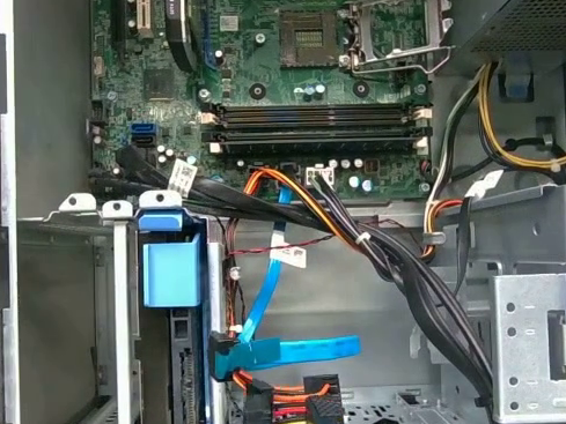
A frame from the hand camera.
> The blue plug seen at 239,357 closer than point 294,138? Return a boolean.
True
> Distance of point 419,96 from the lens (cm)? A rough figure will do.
35 centimeters
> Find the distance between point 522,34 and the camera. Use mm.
299 millimeters
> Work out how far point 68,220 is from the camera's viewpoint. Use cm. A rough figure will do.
20 centimeters
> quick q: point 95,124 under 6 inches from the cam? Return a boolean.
False
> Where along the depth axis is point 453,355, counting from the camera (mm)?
223 millimeters
